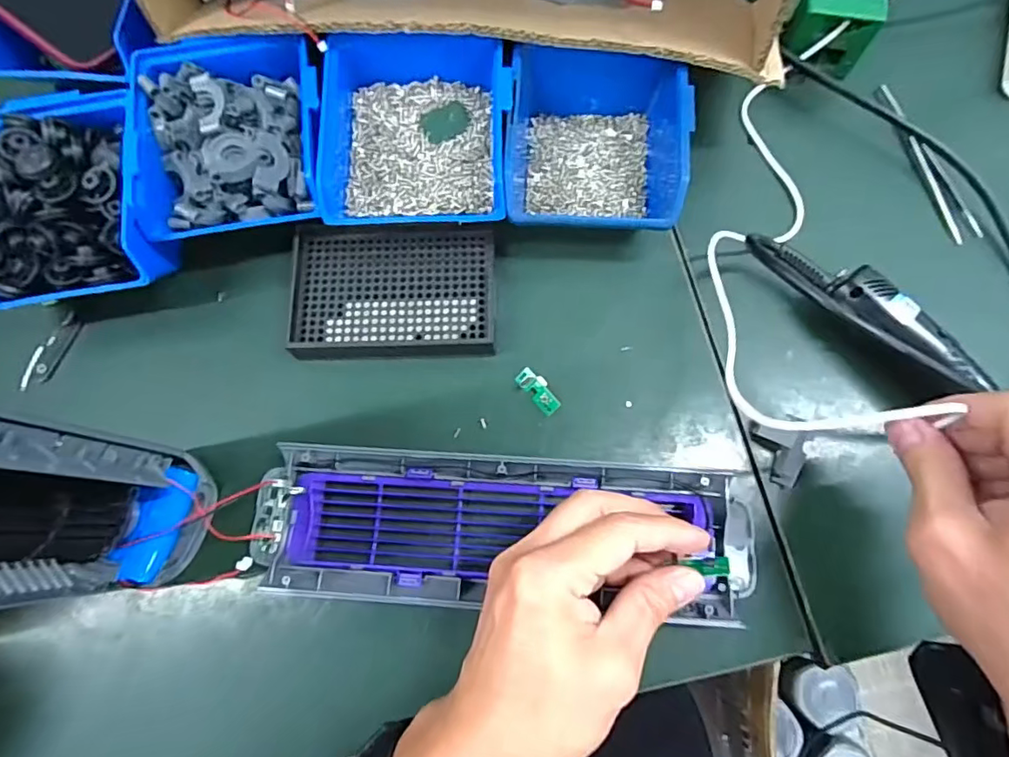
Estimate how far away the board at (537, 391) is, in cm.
36.2
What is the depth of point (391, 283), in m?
0.370
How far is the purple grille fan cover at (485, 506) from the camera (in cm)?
33.2
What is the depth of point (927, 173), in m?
0.391
